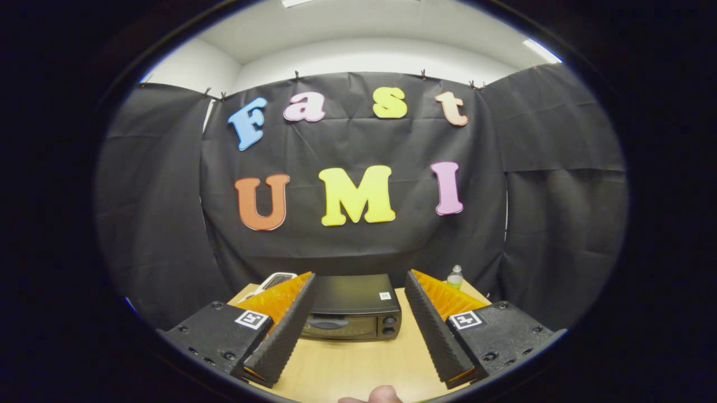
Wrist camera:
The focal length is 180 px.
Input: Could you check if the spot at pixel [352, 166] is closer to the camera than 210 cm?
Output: yes
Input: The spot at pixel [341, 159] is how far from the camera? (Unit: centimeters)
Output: 84.5 cm
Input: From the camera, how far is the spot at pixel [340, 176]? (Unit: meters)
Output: 0.846 m
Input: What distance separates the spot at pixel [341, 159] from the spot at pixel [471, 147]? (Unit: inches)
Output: 28.7 in
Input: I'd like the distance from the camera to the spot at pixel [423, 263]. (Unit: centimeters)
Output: 85.3 cm
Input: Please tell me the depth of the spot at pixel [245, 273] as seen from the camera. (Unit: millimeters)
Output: 800 mm
